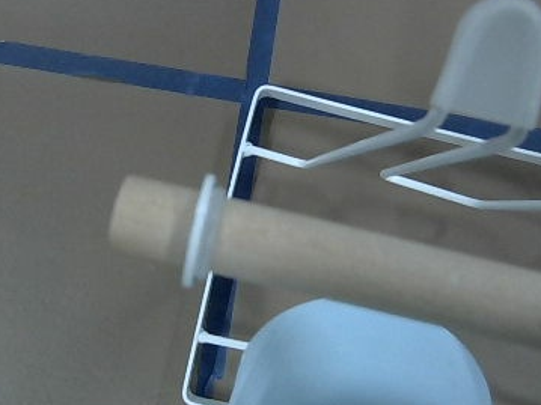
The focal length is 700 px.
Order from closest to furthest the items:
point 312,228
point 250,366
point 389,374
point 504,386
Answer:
point 312,228 → point 389,374 → point 250,366 → point 504,386

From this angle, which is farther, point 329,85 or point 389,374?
point 329,85

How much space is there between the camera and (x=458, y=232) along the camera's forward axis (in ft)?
0.952

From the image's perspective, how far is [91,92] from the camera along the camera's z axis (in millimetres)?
292

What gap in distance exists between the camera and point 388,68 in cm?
29.5

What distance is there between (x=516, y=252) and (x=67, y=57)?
0.203 meters

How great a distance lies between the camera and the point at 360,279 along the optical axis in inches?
4.69

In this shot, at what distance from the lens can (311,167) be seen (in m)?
0.288

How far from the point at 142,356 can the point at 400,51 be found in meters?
0.165

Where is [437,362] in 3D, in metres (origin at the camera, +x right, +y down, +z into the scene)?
(0.044, 0.042, 0.183)

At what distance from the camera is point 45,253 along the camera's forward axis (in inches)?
11.27

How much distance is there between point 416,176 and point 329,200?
38mm

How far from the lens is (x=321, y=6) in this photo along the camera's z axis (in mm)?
296

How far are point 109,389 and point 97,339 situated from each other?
0.021m

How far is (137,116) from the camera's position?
29.1 cm

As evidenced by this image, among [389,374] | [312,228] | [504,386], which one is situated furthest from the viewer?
[504,386]

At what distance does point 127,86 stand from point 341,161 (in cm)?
9.4

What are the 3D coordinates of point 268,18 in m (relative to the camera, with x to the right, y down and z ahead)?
(-0.001, -0.077, 0.296)

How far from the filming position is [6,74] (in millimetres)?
292

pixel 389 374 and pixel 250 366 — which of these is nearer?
pixel 389 374

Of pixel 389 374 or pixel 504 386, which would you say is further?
pixel 504 386

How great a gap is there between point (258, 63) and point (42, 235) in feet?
0.373

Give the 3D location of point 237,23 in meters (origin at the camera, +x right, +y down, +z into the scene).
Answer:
(-0.014, -0.075, 0.295)
